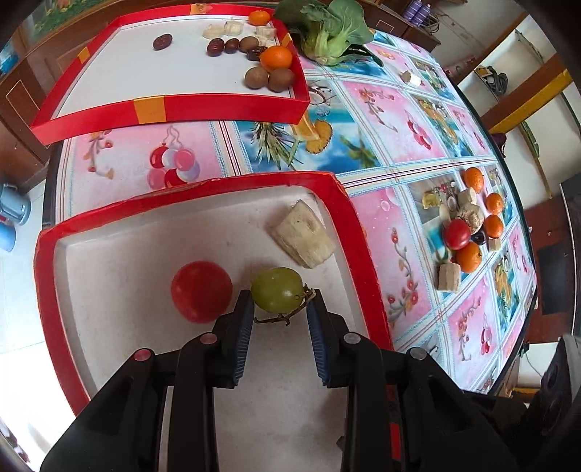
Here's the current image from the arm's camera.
[INFO] front-most of the beige chunk at (301,235), the red tomato at (200,285): The red tomato.
[INFO] the red-rimmed white tray at (120,82) distance from lens: 144 millimetres.
[INFO] the orange at (277,56) observed depth: 167 millimetres.
[INFO] the beige chunk at (301,235) width across: 35 millimetres.
